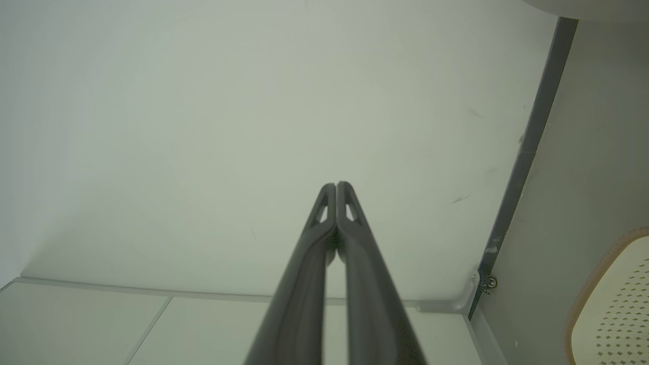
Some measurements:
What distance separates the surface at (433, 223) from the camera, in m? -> 0.882 m
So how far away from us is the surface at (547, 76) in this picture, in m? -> 0.620 m
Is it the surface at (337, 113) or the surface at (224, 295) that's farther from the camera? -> the surface at (224, 295)
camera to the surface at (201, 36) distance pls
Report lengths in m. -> 0.608 m
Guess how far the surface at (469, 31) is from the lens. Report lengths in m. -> 0.582 m
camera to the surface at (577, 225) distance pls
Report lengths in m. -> 0.595 m
